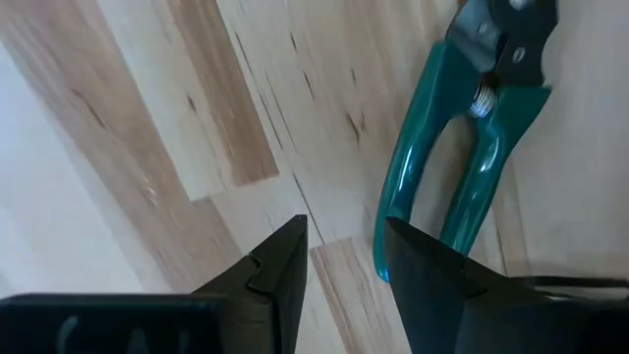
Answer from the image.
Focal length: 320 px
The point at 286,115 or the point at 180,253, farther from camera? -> The point at 180,253.
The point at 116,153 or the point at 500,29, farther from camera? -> The point at 116,153.
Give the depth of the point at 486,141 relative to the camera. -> 124 millimeters.
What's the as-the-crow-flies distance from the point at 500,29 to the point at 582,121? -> 59 millimeters.
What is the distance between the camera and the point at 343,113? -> 135 millimeters.
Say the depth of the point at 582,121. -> 134 millimeters.
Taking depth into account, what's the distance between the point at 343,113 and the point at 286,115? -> 24 millimeters.
